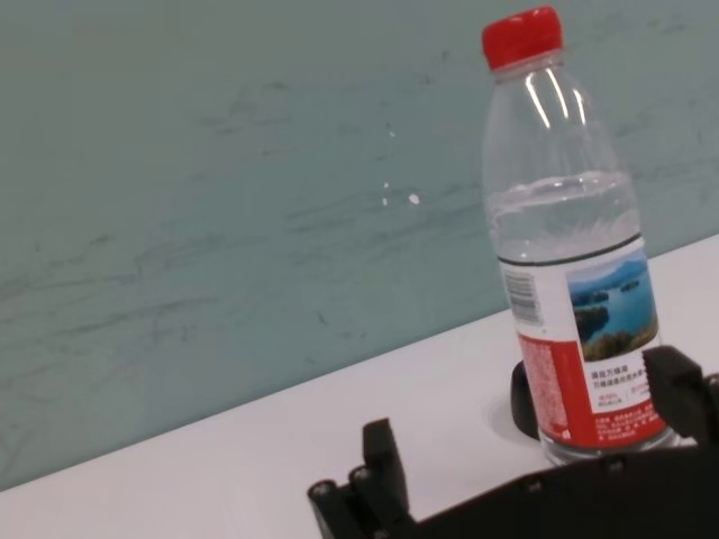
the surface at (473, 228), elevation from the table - 8 centimeters.
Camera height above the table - 21 centimeters.
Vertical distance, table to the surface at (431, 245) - 8 centimeters.
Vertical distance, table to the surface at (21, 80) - 28 centimeters.
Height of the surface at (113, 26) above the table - 30 centimeters.
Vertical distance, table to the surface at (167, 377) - 4 centimeters.
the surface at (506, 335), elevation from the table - 0 centimeters.
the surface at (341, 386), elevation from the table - 0 centimeters.
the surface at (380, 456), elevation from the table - 12 centimeters.
